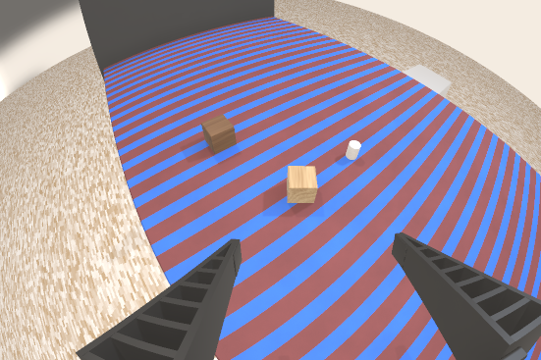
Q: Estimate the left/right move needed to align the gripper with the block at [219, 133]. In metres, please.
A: 0.109 metres to the left
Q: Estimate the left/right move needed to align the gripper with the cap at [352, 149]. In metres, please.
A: 0.069 metres to the right
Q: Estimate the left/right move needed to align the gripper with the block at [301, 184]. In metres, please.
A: 0.004 metres to the left
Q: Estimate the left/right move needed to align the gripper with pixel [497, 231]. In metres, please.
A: 0.294 metres to the right
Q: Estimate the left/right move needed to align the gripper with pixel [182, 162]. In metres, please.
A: 0.166 metres to the left
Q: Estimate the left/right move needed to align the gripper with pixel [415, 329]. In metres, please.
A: 0.113 metres to the right
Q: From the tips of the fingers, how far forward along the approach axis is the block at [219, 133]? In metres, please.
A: ~0.179 metres
